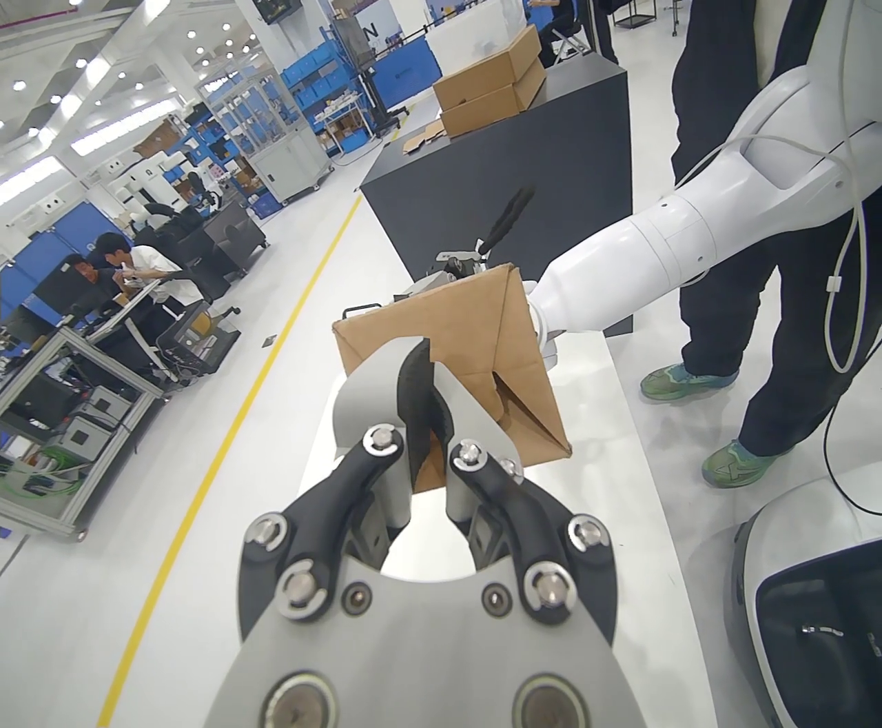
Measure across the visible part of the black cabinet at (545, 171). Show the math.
Actual size ≈ 72.2 cm
Endpoints: (392, 244), (630, 132)
Apparent size = sqrt((630 - 392)^2 + (244 - 132)^2) = 263 px
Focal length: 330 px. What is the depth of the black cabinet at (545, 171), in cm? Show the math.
Depth = focal length * actual size / apparent size = 330 * 72.2 / 263 = 90.6 cm
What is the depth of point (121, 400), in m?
2.426
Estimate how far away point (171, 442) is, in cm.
226.8
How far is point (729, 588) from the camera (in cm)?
74.5
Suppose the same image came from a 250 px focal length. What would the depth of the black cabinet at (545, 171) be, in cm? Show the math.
Depth = focal length * actual size / apparent size = 250 * 72.2 / 263 = 68.6 cm
